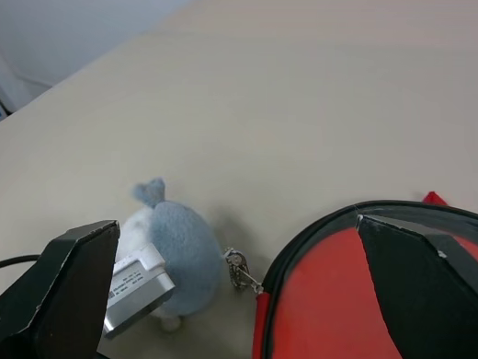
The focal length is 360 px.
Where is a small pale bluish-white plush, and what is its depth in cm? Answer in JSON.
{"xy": [179, 234], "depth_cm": 21.9}
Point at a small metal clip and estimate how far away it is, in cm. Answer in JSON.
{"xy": [241, 278], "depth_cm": 25.3}
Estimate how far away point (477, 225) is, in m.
0.225
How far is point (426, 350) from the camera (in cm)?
7.2
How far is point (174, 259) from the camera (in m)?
0.214
